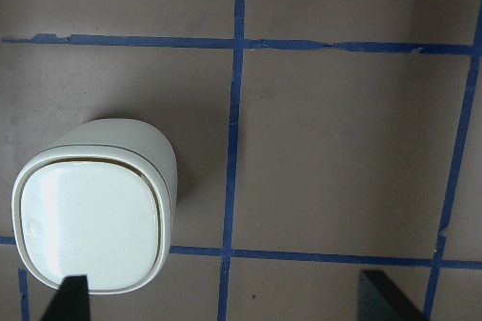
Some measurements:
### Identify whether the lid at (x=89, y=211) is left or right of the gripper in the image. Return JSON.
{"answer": "left"}

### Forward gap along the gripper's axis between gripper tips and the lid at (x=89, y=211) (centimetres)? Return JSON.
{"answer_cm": 19.4}

